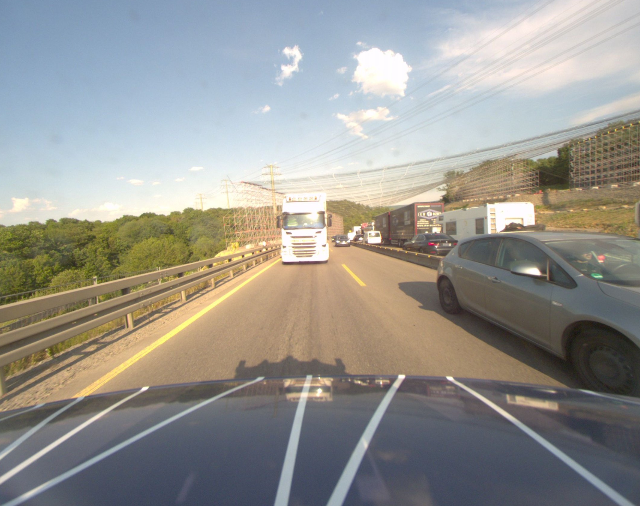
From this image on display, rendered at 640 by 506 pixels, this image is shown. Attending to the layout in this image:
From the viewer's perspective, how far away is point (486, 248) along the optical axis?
4.59 m

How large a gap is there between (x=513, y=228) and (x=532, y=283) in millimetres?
11339

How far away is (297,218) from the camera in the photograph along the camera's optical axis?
51.7 ft

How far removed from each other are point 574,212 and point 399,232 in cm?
8117

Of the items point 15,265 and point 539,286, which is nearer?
point 539,286

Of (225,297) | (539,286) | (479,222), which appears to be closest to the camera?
(539,286)

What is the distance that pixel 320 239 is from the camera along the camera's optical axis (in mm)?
14819

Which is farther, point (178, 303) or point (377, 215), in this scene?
point (377, 215)

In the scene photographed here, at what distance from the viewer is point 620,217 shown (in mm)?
64351

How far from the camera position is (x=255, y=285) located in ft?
30.6

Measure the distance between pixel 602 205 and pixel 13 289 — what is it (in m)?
152

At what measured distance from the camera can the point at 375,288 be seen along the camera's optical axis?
8.18m

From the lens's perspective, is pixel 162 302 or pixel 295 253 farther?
pixel 295 253

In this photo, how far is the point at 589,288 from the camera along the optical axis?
3.29 meters

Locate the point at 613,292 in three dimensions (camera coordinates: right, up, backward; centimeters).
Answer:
(328, -43, -323)

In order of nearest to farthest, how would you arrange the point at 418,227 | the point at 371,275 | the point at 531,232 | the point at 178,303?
the point at 178,303 < the point at 371,275 < the point at 531,232 < the point at 418,227

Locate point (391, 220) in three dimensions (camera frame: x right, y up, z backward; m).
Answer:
(7.96, 3.66, -30.69)

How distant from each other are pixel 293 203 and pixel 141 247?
50642 mm

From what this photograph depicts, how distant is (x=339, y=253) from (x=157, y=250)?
46101 mm

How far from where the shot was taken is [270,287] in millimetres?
8979

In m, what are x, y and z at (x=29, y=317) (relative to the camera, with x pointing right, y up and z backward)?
(-3.33, -0.74, -3.04)

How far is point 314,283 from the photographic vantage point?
9.46 metres

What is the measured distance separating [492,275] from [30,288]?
103062 mm
